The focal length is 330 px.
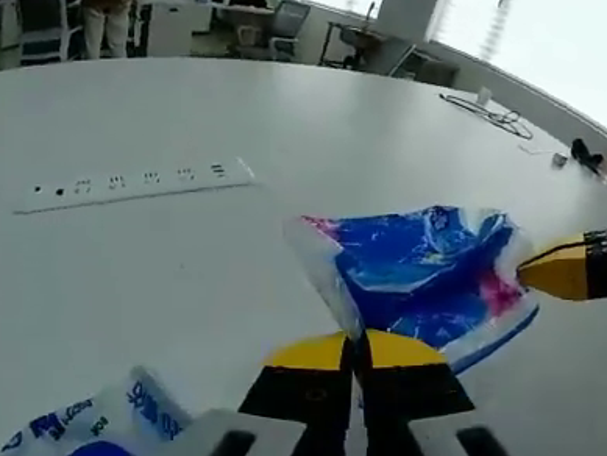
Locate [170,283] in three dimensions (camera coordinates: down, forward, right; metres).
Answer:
(0.047, 0.253, -0.110)

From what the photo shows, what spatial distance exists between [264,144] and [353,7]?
10.861 feet

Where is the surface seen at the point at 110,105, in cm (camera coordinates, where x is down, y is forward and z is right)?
(-19.5, 47.2, -34.7)

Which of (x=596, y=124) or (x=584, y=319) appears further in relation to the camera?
(x=596, y=124)

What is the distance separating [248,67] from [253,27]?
2452 millimetres

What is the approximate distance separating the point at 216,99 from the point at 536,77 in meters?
2.139

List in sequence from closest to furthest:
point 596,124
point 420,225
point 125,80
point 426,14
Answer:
point 420,225
point 125,80
point 596,124
point 426,14

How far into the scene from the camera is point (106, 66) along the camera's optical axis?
24.65 inches

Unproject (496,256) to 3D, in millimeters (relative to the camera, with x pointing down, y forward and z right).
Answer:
(20, 169, 112)

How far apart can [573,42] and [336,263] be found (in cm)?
234.2

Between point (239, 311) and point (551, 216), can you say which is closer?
point (239, 311)

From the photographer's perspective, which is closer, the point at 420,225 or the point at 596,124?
the point at 420,225

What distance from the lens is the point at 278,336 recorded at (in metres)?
0.239

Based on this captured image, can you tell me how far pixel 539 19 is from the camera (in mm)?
1442

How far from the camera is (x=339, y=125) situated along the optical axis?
1.969ft

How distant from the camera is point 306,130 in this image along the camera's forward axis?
548mm

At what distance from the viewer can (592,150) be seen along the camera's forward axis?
4.549 feet

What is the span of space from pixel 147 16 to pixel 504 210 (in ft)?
9.677

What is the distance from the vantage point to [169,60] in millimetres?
739

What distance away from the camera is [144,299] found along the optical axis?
23.5 cm

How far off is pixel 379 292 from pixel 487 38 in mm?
2545

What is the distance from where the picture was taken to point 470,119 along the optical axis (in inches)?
37.48

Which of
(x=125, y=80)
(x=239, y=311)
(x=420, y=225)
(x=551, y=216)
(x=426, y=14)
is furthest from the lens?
(x=426, y=14)
